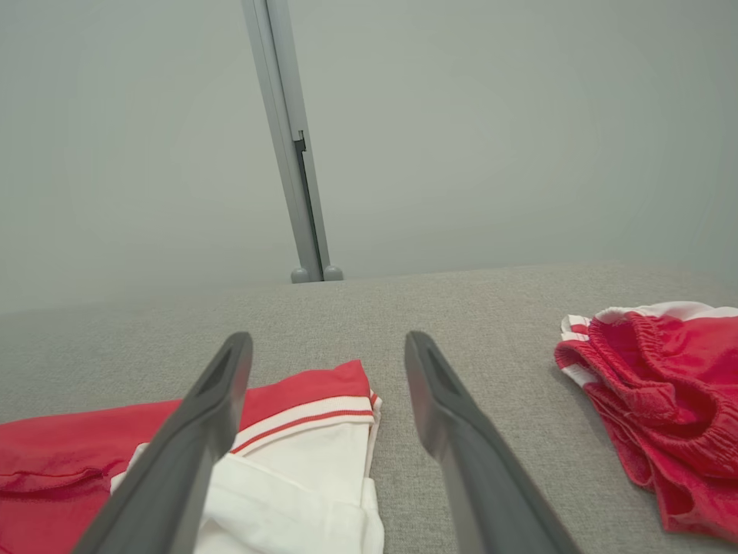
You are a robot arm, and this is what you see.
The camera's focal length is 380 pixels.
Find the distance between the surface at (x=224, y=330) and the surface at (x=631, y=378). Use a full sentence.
The straight-line distance between the surface at (x=224, y=330) and the surface at (x=631, y=378) is 12.8 inches.
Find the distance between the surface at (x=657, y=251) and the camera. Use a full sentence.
Looking through the camera, the surface at (x=657, y=251) is about 29.3 inches away.
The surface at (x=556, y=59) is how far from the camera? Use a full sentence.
Looking through the camera, the surface at (x=556, y=59) is about 24.4 inches away.
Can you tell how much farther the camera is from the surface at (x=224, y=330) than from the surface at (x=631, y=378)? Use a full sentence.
The extra depth of the surface at (x=224, y=330) over the surface at (x=631, y=378) is 5.6 inches.
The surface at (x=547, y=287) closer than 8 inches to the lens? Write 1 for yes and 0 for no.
0
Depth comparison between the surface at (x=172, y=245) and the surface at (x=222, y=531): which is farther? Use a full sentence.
Checking the surface at (x=172, y=245) against the surface at (x=222, y=531), the farther from the camera turns out to be the surface at (x=172, y=245).
